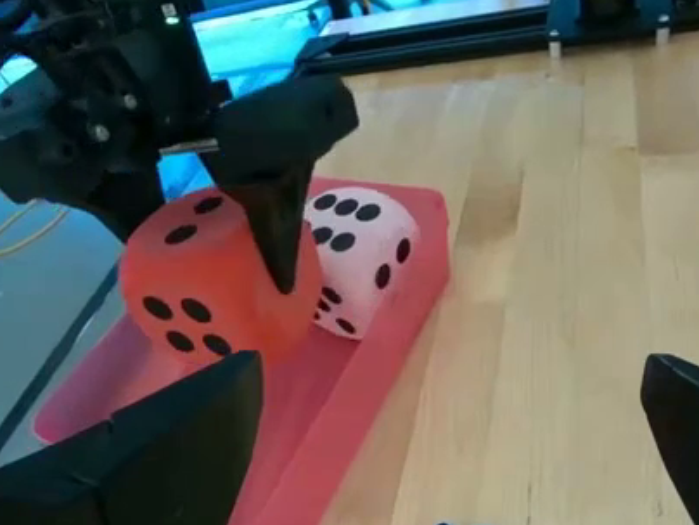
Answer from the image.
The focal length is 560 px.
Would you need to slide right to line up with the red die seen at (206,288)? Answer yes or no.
No.
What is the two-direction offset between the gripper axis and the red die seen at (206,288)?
Left by 9.7 cm, then down by 3.6 cm.
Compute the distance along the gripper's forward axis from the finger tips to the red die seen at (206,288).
14.1 cm.
